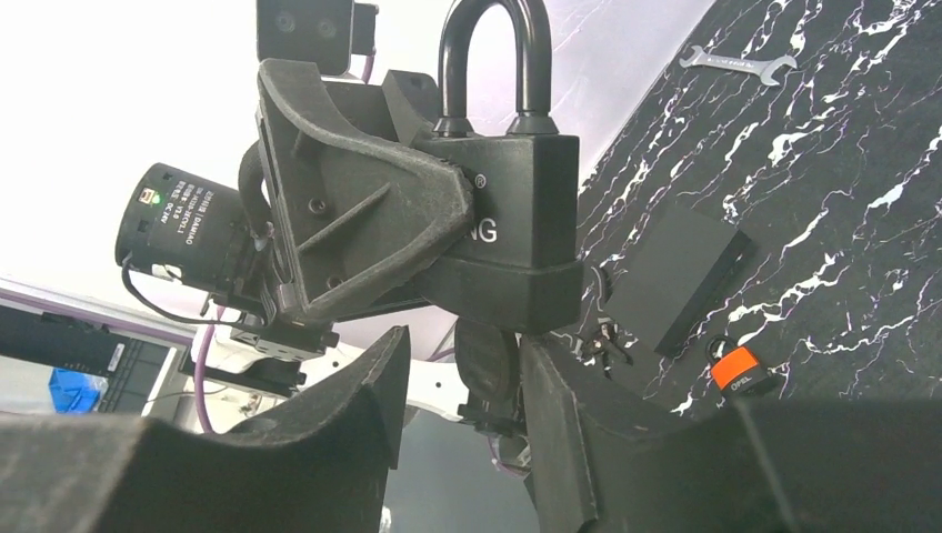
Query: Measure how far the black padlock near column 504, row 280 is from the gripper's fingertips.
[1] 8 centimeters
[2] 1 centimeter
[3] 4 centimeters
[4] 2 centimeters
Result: 3
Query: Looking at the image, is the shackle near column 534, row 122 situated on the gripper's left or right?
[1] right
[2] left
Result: 1
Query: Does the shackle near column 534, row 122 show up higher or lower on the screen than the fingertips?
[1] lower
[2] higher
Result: 2
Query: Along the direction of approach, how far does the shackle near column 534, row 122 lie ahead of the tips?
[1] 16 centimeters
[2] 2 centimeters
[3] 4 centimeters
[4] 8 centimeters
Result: 2
